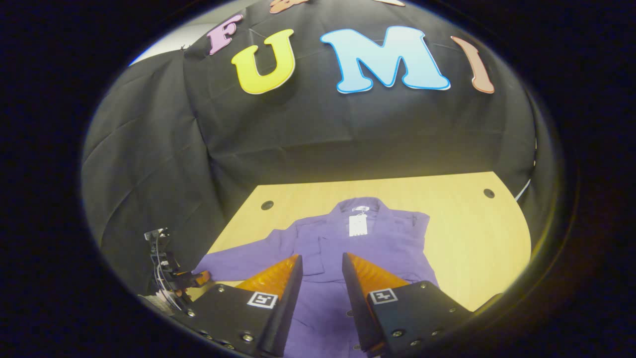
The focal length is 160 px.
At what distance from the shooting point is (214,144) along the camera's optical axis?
75.4 cm

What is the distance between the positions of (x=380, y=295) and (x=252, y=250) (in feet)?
1.402

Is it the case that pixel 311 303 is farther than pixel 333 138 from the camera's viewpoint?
No

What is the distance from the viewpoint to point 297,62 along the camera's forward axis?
1.301 feet

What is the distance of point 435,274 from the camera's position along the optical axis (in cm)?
21.9

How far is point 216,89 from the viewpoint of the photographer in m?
0.527

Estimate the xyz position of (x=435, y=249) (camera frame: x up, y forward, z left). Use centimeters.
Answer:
(-18.1, 27.6, -27.8)

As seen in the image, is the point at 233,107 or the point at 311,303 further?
the point at 233,107

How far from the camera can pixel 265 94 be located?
50.1cm

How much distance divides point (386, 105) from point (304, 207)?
0.476m

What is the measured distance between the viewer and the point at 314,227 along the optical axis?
17.00 inches

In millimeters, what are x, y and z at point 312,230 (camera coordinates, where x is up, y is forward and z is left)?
(-149, 424, 18)

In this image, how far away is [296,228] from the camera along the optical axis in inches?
17.49

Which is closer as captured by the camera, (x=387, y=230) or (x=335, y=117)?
(x=387, y=230)

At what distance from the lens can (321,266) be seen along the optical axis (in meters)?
0.312

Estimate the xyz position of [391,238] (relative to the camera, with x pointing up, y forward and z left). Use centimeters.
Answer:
(-14.8, 32.8, -17.2)

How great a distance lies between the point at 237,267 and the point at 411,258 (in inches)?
17.03

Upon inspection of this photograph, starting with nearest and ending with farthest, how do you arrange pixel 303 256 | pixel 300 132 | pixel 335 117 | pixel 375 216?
1. pixel 303 256
2. pixel 375 216
3. pixel 335 117
4. pixel 300 132

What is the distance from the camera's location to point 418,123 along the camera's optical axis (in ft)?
1.368

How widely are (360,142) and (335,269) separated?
1.484ft

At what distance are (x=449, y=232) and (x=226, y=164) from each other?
42.09 inches

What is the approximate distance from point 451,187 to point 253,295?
644 millimetres

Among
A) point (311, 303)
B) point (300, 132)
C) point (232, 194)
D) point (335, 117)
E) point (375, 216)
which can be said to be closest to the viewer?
point (311, 303)
